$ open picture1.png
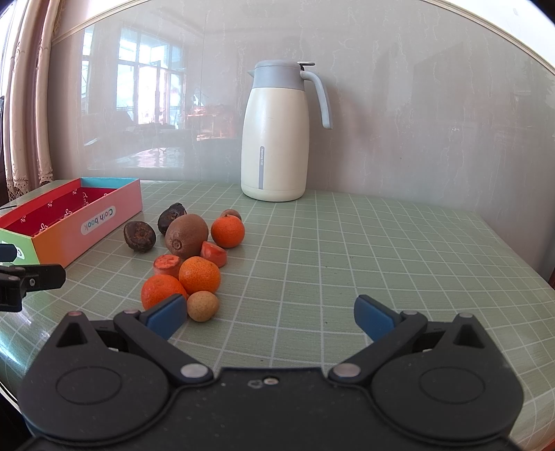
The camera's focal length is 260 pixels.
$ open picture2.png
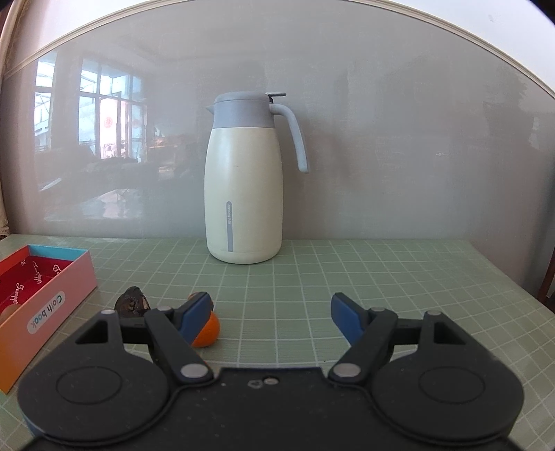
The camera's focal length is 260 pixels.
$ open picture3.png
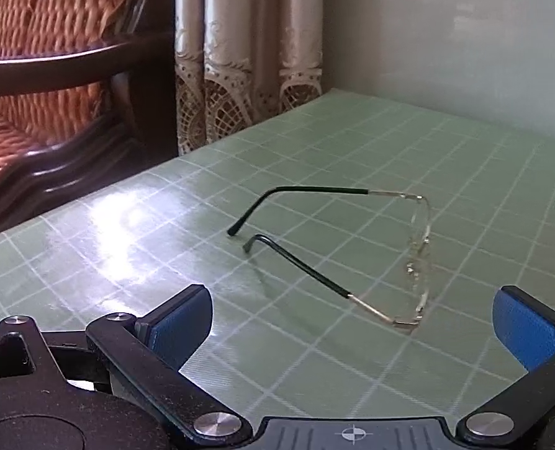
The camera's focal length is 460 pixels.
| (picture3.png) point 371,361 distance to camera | 0.21 m. |
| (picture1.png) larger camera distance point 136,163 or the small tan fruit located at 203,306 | Point 136,163. |
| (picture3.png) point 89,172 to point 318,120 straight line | 0.39 m. |
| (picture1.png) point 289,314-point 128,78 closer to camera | Point 289,314. |
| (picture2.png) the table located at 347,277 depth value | 0.36 m. |
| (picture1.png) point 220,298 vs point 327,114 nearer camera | Point 220,298. |
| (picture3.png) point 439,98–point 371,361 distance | 0.45 m. |
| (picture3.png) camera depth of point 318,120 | 0.50 m. |
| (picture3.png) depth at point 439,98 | 0.57 m. |
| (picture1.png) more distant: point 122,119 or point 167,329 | Point 122,119. |
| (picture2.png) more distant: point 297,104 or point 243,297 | Point 297,104. |
